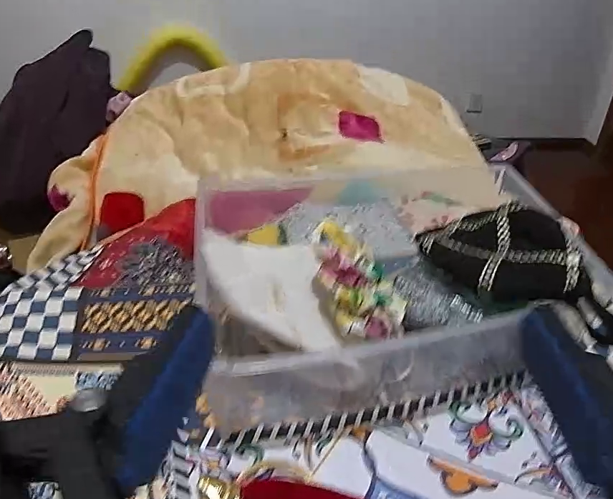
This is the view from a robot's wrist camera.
> the depth at the point at column 256, row 205?
roughly 0.332 m
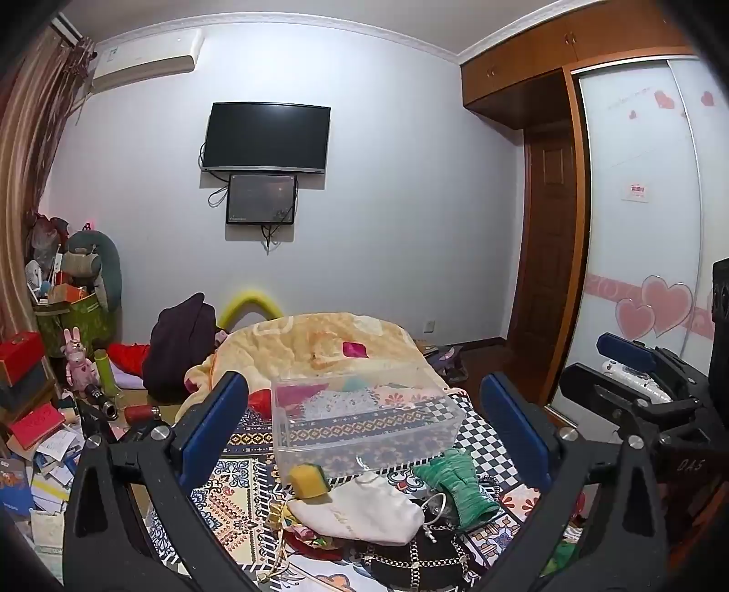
> the depth at the point at column 322, row 84?
roughly 1.435 m
